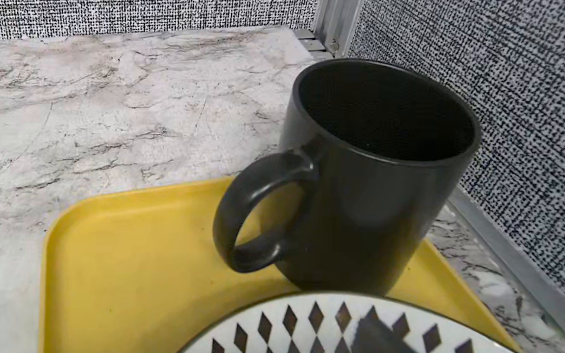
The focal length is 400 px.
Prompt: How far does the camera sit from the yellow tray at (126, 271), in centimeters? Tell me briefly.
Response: Along the camera's viewing axis, the yellow tray at (126, 271) is 21.8cm out.

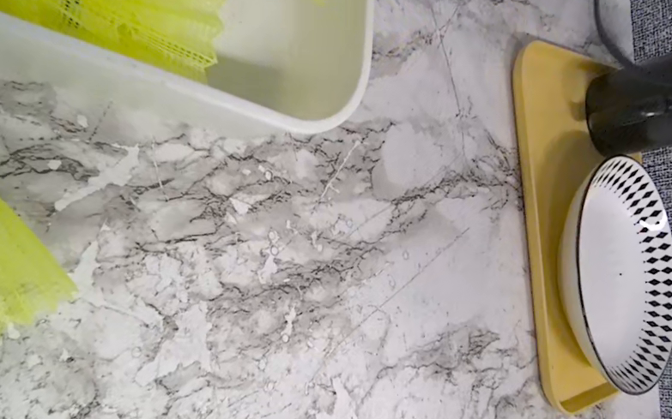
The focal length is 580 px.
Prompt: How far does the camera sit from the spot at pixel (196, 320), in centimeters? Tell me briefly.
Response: Along the camera's viewing axis, the spot at pixel (196, 320) is 28.8cm out.

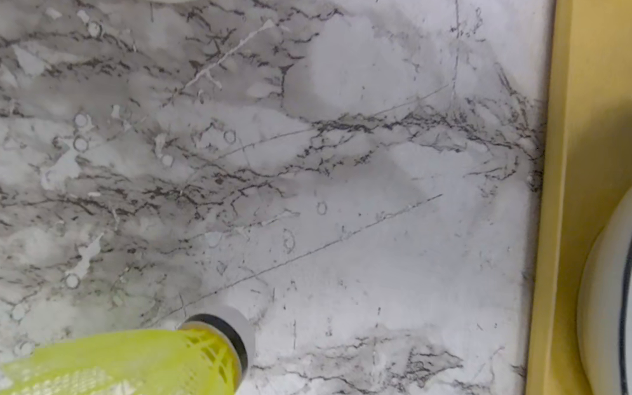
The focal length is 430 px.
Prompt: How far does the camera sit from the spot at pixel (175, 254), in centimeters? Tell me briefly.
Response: Along the camera's viewing axis, the spot at pixel (175, 254) is 16.2cm out.

